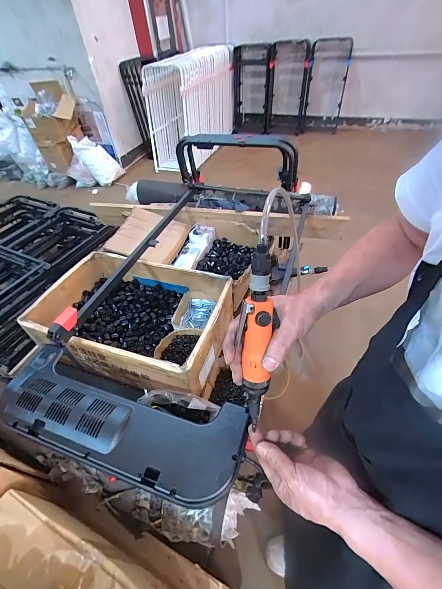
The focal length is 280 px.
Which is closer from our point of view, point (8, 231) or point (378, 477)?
point (378, 477)

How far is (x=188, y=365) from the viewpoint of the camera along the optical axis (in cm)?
64.9

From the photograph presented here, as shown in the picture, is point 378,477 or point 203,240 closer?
point 378,477

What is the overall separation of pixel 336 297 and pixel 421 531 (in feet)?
0.957

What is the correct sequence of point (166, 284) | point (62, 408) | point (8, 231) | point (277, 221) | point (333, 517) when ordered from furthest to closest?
point (8, 231), point (277, 221), point (166, 284), point (62, 408), point (333, 517)

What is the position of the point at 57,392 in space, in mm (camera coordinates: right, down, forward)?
(-321, 193, 556)

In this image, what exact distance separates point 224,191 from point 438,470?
3.749 feet

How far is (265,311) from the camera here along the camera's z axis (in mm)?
361

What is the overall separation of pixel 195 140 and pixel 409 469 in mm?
1226

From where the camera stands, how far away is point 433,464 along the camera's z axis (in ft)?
0.880

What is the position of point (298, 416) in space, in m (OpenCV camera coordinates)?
(0.405, 0.638, 1.476)

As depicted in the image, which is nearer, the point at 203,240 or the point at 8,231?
the point at 203,240

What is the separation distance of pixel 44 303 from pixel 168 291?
372 mm

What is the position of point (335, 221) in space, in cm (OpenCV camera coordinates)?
(43.9, -27.9, 108.3)

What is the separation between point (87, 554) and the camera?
38.3cm

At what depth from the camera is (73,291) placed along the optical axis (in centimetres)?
97.3

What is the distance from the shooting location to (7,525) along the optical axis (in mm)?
403

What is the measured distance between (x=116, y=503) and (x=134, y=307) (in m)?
0.581

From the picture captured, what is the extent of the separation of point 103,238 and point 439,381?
1809 millimetres

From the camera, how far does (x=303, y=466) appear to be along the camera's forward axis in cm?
38.9

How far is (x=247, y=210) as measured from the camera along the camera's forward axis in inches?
44.50

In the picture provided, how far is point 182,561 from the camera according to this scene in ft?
1.822

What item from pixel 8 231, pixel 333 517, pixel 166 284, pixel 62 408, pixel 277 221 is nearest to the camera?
pixel 333 517
